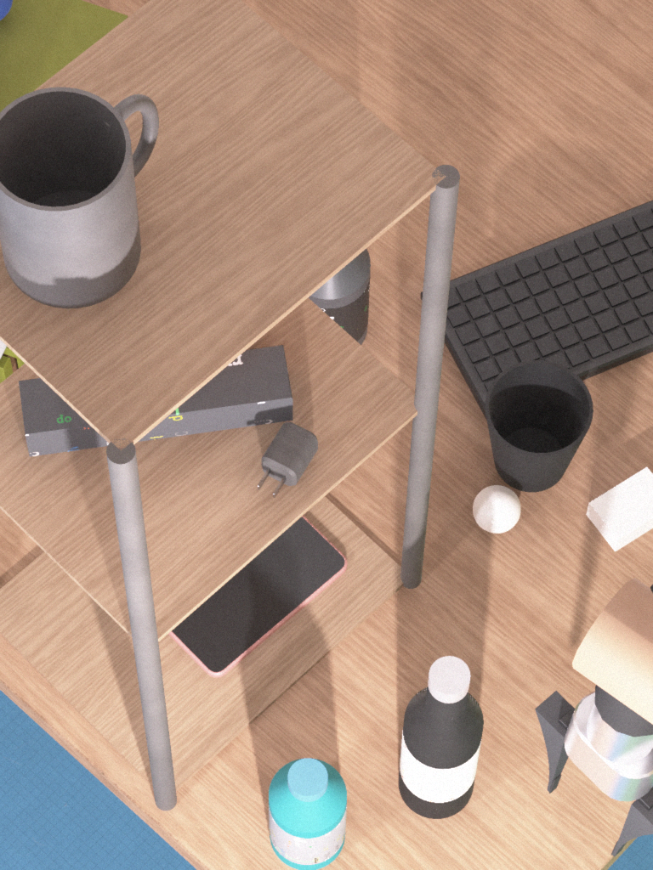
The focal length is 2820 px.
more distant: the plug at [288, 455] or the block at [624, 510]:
block
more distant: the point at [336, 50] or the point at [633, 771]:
point at [336, 50]
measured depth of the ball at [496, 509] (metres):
2.30
